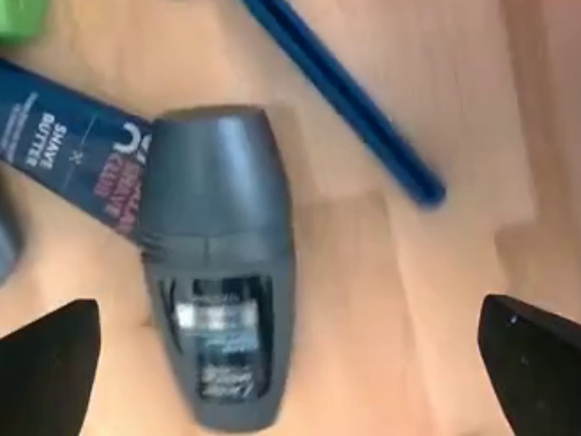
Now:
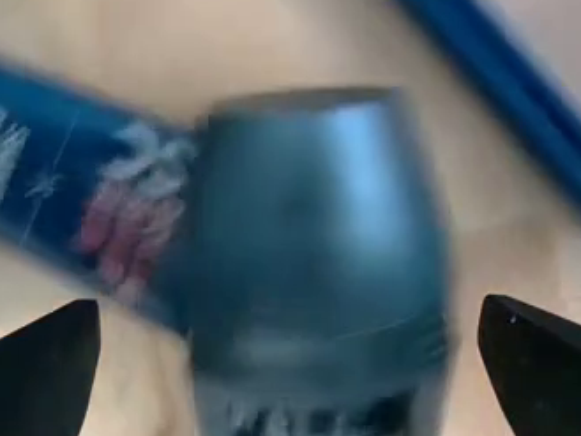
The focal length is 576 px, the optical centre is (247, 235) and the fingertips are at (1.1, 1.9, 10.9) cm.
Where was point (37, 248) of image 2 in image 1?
[71, 194]
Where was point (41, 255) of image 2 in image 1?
[73, 198]
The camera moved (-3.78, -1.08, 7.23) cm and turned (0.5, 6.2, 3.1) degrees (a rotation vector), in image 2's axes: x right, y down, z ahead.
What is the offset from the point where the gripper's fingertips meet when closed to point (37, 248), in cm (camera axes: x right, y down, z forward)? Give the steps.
Match in image 1: (71, 194)
Lens distortion: small
With the camera's turn undone = (71, 194) rotated by (-0.5, -6.2, -3.1) degrees = (-2, 209)
Parallax in x = -2 - 37 = -39 px
Pixels from centre = -2 - 247 = -249 px
Depth = (focal length * move right - pixels from centre * move ahead) / parallax = (576 * (-3.78) - (-249) * 7.23) / (-39) = (-2177.28 - (-1800.27)) / (-39) = -377.01 / (-39) = 9.7 cm
Right of the camera = (x - centre x) * depth / focal length = (37 - 247) * 9.7 / 576 = -3.5 cm
Down from the camera = (y - centre y) * depth / focal length = (248 - 235) * 9.7 / 576 = 0.2 cm
From the fingertips = (right, down, depth) - fingertips = (-3.5, 0.2, 9.7) - (1.1, 1.9, 10.9) = (-4.6, -1.7, -1.2) cm
Between the fingers? no
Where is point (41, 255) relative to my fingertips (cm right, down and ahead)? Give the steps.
Match in image 1: (73, 198)
Lens distortion: small
With the camera's turn undone = (73, 198) rotated by (-0.5, -6.2, -3.1) degrees = (1, 213)
Parallax in y = 213 - 255 = -42 px
Pixels from centre = 213 - 235 = -22 px
Depth = (focal length * move down - pixels from centre * move ahead) / parallax = (576 * (-1.08) - (-22) * 7.23) / (-42) = (-622.08 - (-159.06)) / (-42) = -463.02 / (-42) = 11.0 cm
Right of the camera = (x - centre x) * depth / focal length = (41 - 247) * 11.0 / 576 = -3.9 cm
Down from the camera = (y - centre y) * depth / focal length = (255 - 235) * 11.0 / 576 = 0.4 cm
From the fingertips = (right, down, depth) - fingertips = (-3.9, 0.4, 11.0) - (1.1, 1.9, 10.9) = (-5.0, -1.5, 0.1) cm
Between the fingers? maybe
